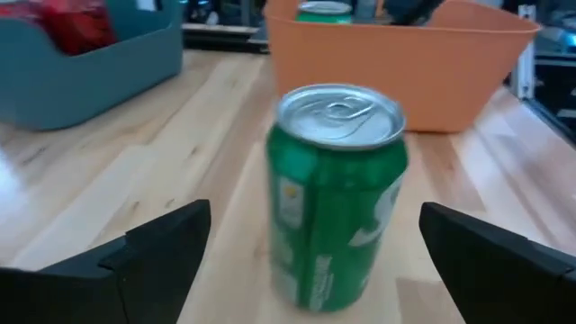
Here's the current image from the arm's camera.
To push the orange bin at <406, 62> aside, should the gripper travel along the left or right part of the frame?
Answer:
right
If the camera had to dodge the orange bin at <406, 62>, which way should it dodge, left or right?
Answer:
left
